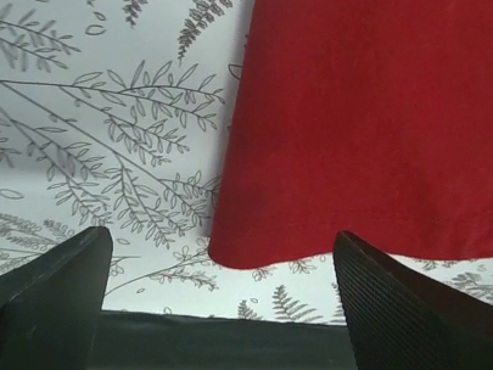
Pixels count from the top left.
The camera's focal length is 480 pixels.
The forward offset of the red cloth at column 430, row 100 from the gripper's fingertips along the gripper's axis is 4.9 cm.
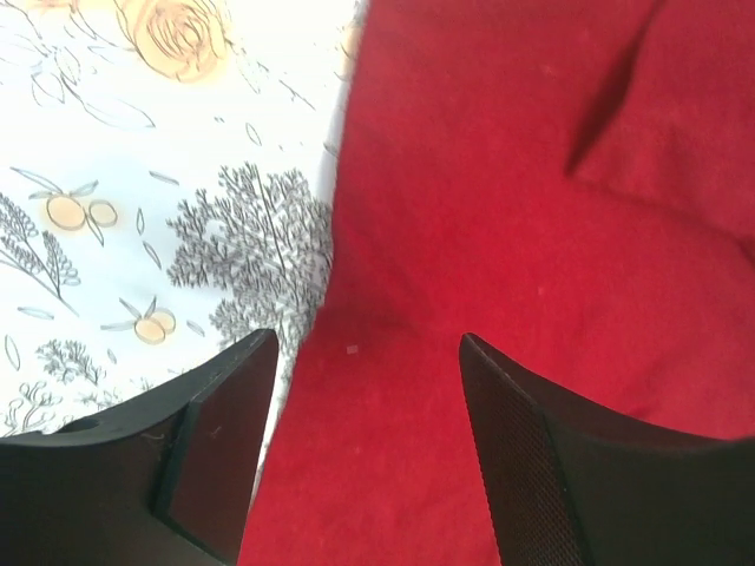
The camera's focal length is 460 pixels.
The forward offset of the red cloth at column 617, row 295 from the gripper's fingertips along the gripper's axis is 3.8 cm.
